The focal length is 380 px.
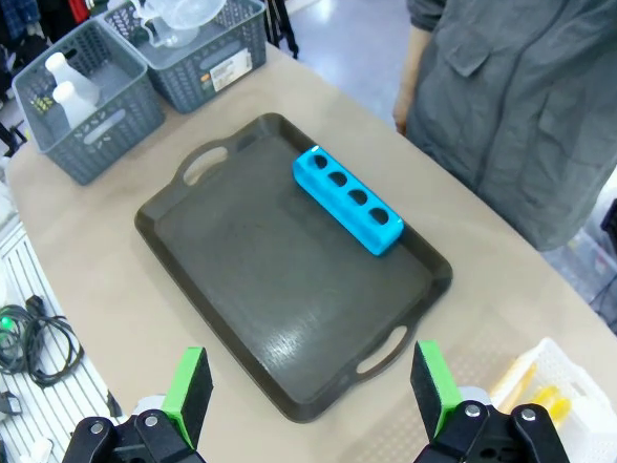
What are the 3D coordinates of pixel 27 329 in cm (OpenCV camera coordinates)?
(-55.9, 18.9, 59.5)

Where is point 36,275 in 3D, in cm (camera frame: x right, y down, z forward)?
(-58.7, 9.0, 67.1)

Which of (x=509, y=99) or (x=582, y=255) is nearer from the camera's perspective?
(x=509, y=99)

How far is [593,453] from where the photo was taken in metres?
0.370

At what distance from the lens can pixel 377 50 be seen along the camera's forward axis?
1.966m

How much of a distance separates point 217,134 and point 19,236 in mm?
560

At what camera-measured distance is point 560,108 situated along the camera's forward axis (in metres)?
0.381

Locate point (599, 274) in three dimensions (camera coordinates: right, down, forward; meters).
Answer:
(1.249, 0.173, 1.289)

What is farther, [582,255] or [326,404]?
[582,255]

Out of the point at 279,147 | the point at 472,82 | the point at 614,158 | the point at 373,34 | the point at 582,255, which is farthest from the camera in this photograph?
the point at 373,34

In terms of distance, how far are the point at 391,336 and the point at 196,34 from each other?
0.708m

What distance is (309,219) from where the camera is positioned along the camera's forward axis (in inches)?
21.36

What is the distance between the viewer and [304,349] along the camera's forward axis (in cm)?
47.1

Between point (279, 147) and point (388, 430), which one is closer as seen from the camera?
point (388, 430)

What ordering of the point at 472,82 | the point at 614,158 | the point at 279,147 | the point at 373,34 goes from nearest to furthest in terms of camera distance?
the point at 614,158 → the point at 472,82 → the point at 279,147 → the point at 373,34

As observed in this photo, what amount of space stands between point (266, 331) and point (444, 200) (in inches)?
12.71

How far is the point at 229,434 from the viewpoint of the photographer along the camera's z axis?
43.5 cm

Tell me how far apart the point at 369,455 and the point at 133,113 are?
2.034 feet

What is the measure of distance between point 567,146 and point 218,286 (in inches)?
19.76

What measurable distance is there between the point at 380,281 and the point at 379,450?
0.732 ft

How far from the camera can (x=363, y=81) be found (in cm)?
186.4

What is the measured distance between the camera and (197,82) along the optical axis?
601 mm

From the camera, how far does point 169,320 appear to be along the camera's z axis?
499mm
